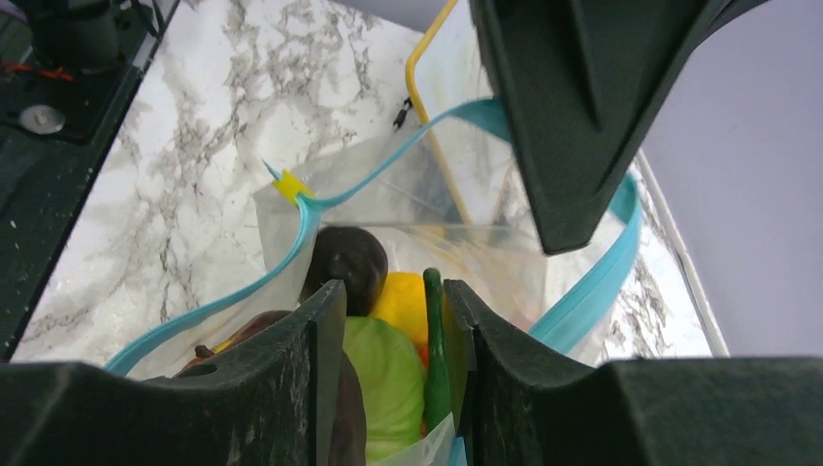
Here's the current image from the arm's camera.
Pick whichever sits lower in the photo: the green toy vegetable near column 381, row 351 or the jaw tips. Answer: the green toy vegetable near column 381, row 351
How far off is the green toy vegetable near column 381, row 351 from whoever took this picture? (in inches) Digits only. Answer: 8.9
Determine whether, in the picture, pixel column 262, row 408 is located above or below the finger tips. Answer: below
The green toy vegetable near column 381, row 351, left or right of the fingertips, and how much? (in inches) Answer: 0.4 left
